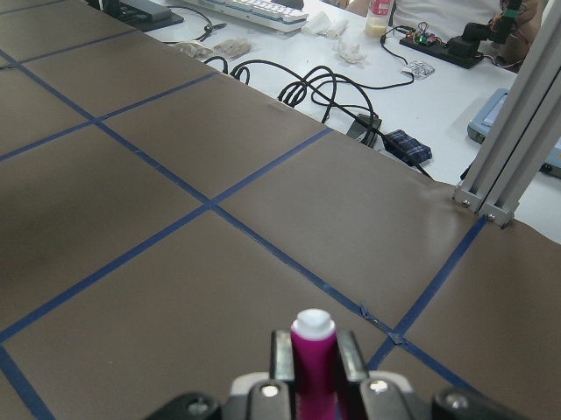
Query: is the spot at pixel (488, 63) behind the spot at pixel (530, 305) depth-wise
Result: Yes
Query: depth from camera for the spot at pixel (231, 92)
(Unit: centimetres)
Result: 66.3 centimetres
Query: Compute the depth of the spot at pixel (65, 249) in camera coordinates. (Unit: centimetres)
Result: 41.1 centimetres
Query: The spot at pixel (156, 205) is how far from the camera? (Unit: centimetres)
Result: 46.6 centimetres
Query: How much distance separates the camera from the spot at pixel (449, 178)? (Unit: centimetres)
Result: 66.2 centimetres
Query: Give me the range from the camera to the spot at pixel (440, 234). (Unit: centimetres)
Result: 46.8 centimetres
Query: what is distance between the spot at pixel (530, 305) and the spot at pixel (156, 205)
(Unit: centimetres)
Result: 40.9 centimetres
